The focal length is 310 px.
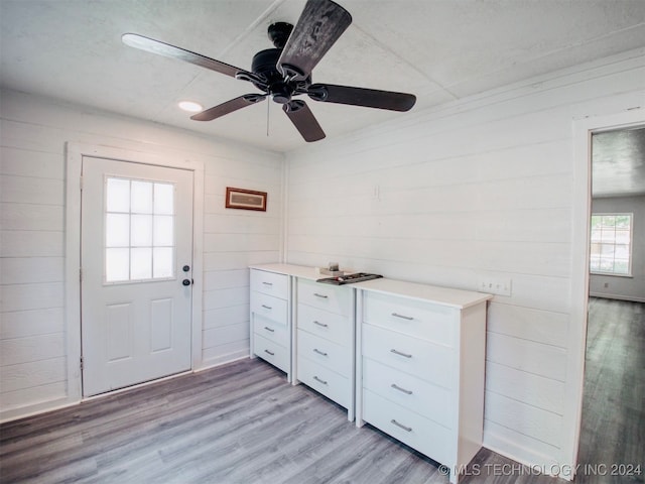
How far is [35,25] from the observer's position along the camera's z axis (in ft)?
4.80

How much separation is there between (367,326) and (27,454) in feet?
7.47

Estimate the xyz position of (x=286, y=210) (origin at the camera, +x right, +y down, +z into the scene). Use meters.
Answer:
(-0.43, -0.38, 3.69)

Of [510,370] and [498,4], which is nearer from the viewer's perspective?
[498,4]

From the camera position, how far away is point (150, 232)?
9.07 feet

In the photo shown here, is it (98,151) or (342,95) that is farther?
(98,151)

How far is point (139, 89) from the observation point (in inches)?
83.6

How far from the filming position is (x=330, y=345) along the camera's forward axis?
2.46 metres

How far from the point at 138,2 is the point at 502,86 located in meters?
2.04

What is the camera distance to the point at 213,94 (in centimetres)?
217

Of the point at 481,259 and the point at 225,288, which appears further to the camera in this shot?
the point at 225,288

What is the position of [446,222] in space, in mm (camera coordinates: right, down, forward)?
(914, -144, 2260)

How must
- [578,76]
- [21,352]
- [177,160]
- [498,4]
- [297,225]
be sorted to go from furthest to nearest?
[297,225] → [177,160] → [21,352] → [578,76] → [498,4]

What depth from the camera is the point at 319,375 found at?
8.42ft

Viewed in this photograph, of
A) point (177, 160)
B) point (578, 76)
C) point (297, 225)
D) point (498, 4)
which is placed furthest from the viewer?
point (297, 225)

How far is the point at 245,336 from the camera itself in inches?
134

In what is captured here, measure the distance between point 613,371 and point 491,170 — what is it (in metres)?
2.69

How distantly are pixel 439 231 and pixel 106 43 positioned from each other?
233 cm

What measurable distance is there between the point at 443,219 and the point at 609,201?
23.8 ft

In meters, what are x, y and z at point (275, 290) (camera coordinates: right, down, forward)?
(-0.45, 0.47, 2.96)

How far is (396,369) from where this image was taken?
6.60 ft

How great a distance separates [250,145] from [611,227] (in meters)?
8.11

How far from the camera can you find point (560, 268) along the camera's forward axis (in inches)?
69.7
